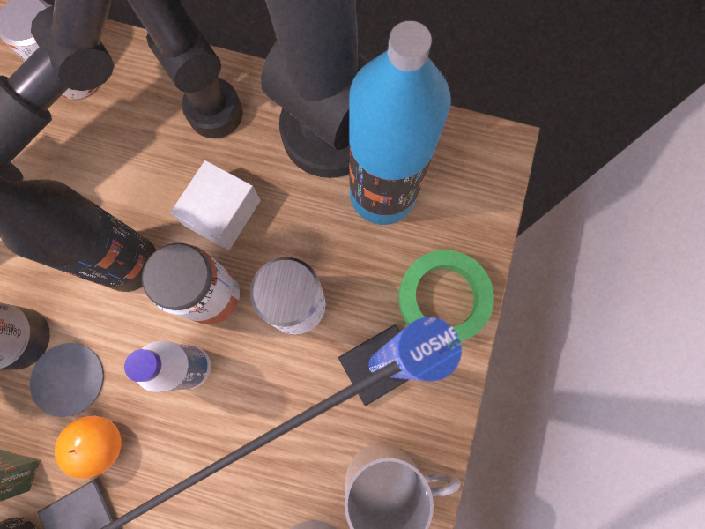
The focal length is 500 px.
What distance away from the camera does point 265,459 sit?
592 mm

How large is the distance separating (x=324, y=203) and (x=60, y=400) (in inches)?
15.75

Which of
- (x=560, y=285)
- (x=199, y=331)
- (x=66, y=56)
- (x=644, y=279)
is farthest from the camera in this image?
(x=560, y=285)

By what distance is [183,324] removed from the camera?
0.62m

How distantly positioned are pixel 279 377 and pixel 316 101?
0.32 m

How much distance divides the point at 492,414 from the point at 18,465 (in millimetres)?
767

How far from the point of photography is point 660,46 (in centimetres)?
152.4

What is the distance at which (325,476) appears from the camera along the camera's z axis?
0.59 meters

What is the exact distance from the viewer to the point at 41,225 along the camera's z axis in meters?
0.43

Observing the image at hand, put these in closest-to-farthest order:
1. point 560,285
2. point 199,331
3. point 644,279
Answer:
1. point 644,279
2. point 199,331
3. point 560,285

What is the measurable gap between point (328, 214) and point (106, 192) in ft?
0.96

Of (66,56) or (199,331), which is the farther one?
(199,331)

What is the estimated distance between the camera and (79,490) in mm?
570

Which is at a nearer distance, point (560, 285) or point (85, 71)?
point (85, 71)

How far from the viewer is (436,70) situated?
407 mm

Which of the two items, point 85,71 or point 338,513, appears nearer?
point 85,71

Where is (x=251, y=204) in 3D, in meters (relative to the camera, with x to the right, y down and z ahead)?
(-0.127, -0.076, 0.635)

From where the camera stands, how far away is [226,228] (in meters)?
0.60

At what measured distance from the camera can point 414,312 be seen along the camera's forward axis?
60.5 centimetres

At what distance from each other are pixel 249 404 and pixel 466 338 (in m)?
0.27

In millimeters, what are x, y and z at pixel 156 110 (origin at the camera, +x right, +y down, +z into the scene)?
(-267, -210, 687)

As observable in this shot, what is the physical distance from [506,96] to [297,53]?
47.13 inches

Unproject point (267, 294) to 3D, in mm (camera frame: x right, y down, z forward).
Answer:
(-88, 31, 523)
